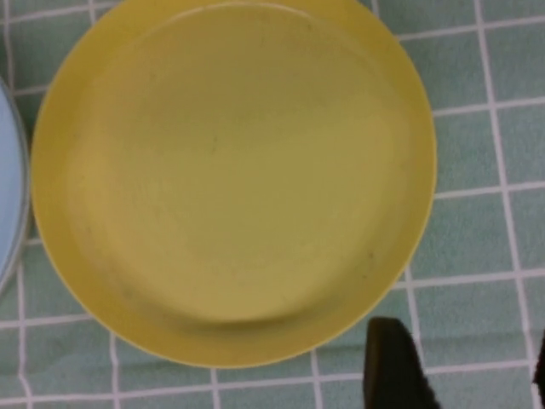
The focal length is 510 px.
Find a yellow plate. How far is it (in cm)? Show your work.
Pixel: (234, 169)
Endpoints: (31, 184), (435, 184)
Apparent size = 435 - 31 = 404 px
Physical size ≈ 20.5 cm
Depth = focal length · physical size / apparent size = 510 · 20.5 / 404 = 25.9 cm
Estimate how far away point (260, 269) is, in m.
0.26
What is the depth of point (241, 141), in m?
0.27
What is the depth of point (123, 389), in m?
0.27
